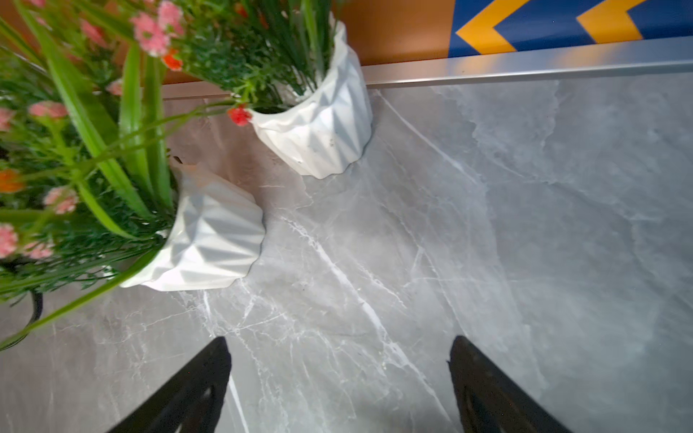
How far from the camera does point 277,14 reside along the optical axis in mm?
111

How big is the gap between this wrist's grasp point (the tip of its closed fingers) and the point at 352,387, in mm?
103

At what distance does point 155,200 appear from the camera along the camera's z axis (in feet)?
0.446

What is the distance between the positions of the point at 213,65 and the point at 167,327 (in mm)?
232

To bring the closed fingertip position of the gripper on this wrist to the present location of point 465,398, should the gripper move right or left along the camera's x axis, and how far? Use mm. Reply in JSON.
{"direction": "right", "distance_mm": 44}

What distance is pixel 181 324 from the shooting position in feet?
0.751

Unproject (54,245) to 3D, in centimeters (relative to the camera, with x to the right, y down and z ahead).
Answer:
(-12.8, 1.5, 10.9)

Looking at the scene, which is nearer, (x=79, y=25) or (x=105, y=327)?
(x=79, y=25)

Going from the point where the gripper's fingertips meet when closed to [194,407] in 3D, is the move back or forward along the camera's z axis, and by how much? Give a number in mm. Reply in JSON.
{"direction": "back", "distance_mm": 22}

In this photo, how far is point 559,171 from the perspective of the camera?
0.550 feet

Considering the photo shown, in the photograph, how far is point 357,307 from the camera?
7.30 inches

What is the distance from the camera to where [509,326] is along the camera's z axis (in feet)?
0.509

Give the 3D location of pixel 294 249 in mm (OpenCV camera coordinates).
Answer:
(-39, 31, 212)

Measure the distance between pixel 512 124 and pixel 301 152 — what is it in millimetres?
161

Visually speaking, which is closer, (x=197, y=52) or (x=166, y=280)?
(x=197, y=52)

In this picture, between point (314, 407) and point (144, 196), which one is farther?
point (314, 407)

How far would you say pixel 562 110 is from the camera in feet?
0.578

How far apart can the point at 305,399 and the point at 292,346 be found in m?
0.035

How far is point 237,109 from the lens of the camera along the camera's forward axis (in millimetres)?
105

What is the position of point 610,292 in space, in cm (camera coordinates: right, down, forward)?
(16.2, 4.5, 14.5)

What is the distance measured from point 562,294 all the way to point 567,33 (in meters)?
0.194

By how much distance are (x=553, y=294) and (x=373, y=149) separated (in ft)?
0.514

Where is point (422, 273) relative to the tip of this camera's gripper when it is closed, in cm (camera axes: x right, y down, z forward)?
(6.1, -0.9, 8.2)

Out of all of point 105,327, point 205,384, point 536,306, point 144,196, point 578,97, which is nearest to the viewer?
point 205,384

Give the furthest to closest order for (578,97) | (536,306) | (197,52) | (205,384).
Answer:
(578,97)
(536,306)
(197,52)
(205,384)

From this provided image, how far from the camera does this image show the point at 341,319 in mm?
186
